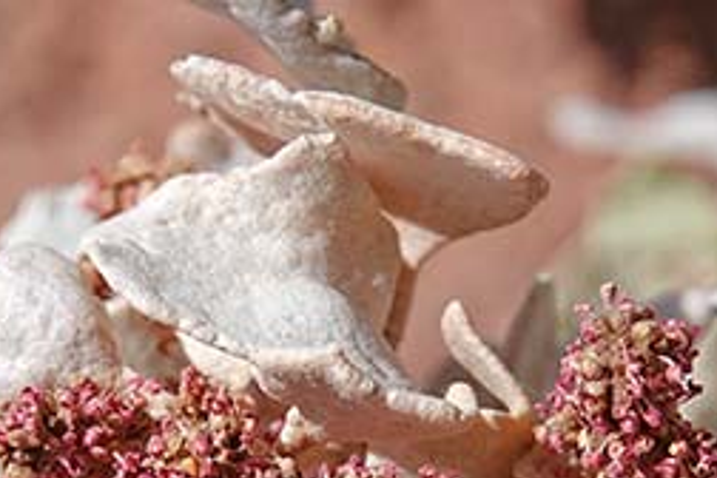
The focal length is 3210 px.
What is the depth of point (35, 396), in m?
0.116
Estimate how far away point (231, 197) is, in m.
0.118
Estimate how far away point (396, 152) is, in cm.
12.0
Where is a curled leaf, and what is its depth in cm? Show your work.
Pixel: (376, 149)
Edges: (172, 69), (530, 209)
Size in pixels = √((530 − 172)² + (209 − 69)²) = 384 px
Actual size ≈ 1.4 cm
Distance = focal length × actual size ÷ size in pixels = 3210 × 1.4 ÷ 384 = 11.7 cm
